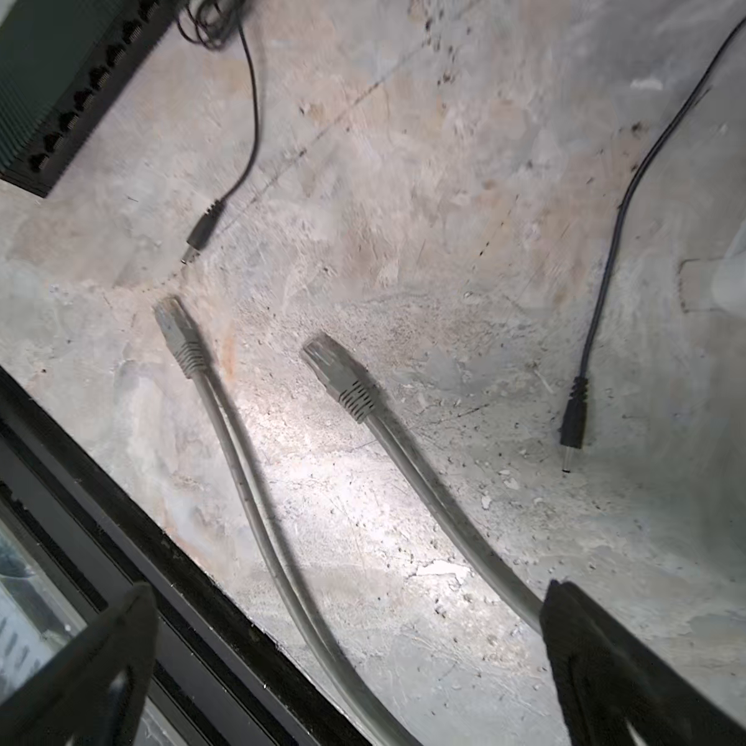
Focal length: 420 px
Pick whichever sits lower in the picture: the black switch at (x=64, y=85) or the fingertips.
The fingertips.
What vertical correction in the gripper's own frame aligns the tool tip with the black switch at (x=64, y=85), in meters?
0.112 meters up.
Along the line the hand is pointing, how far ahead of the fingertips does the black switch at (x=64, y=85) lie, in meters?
0.203 meters.
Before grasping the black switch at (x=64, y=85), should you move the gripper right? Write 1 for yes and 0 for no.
0
